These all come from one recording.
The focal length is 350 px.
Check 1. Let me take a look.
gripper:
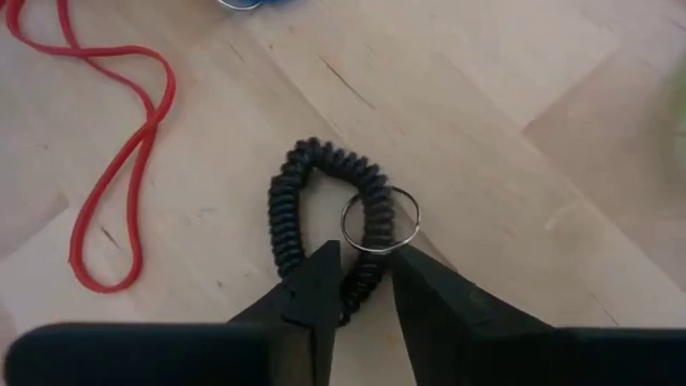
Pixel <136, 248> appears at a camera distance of 0.121 metres.
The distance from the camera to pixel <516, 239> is 0.107 metres.
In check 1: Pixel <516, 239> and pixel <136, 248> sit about 0.127 metres from each other.
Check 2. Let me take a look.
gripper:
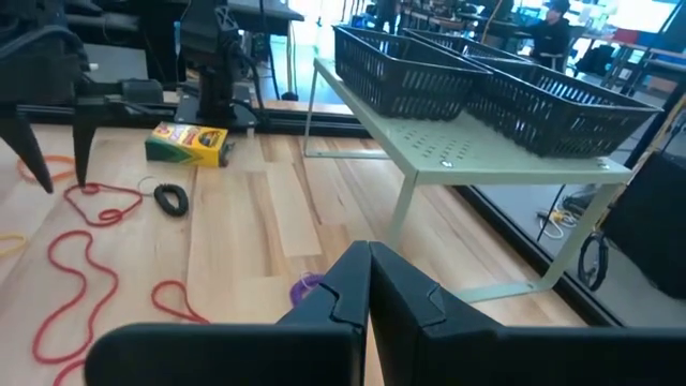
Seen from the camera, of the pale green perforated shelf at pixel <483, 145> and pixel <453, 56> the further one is pixel <453, 56>.
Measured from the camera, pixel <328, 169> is 0.540 metres away.
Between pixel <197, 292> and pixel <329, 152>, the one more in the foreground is pixel <197, 292>.
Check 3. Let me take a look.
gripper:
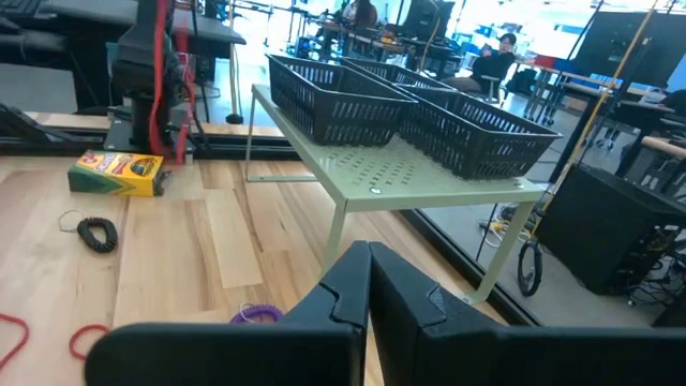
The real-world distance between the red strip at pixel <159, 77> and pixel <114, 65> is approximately 0.059 metres.
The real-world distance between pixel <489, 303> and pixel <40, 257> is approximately 0.482 metres.
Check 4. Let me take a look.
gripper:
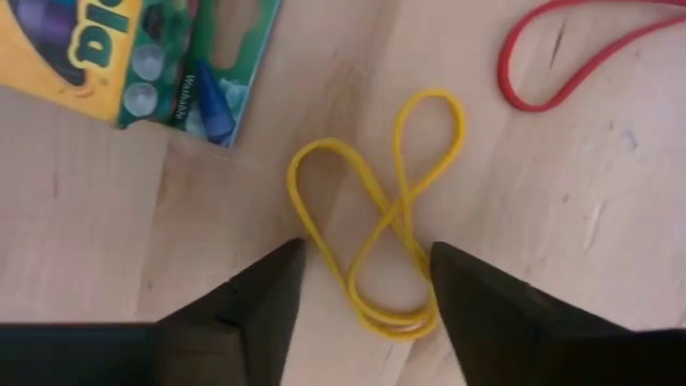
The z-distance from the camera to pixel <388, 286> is 0.109 metres.
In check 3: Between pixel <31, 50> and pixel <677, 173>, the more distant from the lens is pixel <677, 173>.
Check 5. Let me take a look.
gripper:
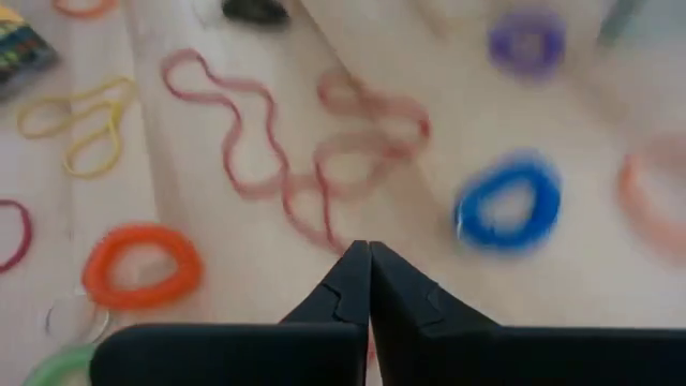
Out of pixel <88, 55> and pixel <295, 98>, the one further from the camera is pixel <88, 55>.
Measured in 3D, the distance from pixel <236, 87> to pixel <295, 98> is 0.044 metres.
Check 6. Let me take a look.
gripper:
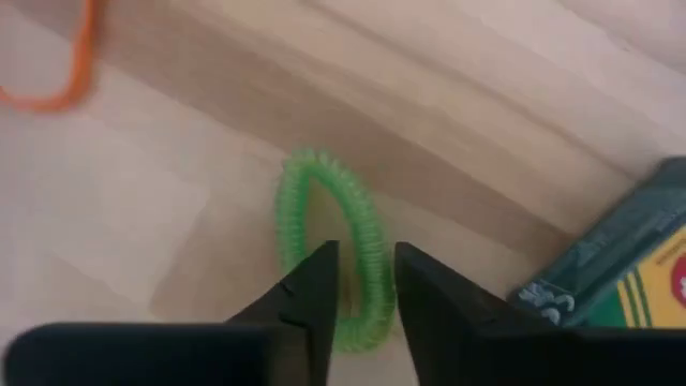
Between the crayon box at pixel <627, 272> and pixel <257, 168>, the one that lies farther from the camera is pixel <257, 168>.
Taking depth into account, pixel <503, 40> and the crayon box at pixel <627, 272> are 0.078 metres apart.
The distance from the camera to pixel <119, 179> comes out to 0.115 metres.
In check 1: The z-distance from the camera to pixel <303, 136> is 0.121 metres.
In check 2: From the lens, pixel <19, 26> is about 0.249 metres away.
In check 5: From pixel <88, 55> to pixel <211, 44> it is 0.099 metres.
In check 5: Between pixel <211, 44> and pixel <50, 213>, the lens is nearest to pixel <50, 213>.
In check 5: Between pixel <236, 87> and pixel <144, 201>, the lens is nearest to pixel <144, 201>.
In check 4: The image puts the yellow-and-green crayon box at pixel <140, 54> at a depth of 0.069 metres.
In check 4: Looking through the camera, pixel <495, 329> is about 0.071 metres away.
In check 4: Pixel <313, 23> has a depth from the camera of 0.088 metres.
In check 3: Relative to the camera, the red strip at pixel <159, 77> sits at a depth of 0.483 metres.
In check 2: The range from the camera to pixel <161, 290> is 0.300 metres.
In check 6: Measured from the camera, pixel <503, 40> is 0.113 metres away.
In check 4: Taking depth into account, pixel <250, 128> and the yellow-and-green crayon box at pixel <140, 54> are 0.031 metres apart.
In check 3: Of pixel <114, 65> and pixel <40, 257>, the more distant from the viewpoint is pixel <114, 65>.
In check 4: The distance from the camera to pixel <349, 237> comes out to 0.104 metres.
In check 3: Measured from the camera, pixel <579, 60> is 2.788 metres away.
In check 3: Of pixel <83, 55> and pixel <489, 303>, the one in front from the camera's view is pixel <489, 303>.
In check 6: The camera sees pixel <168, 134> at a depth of 0.114 metres.
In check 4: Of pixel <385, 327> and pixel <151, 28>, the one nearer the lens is pixel <151, 28>.
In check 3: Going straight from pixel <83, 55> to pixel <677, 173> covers 3.136 metres.
